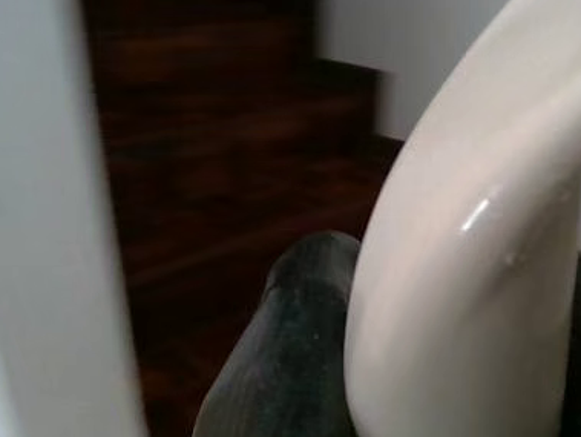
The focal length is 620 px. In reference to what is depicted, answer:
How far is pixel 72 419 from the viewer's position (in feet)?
2.507

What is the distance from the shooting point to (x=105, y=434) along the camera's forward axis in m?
0.791

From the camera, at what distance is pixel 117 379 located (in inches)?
30.94

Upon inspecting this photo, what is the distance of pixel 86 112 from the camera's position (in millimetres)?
671

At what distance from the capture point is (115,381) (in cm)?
78.5

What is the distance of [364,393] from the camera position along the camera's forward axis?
0.185 ft
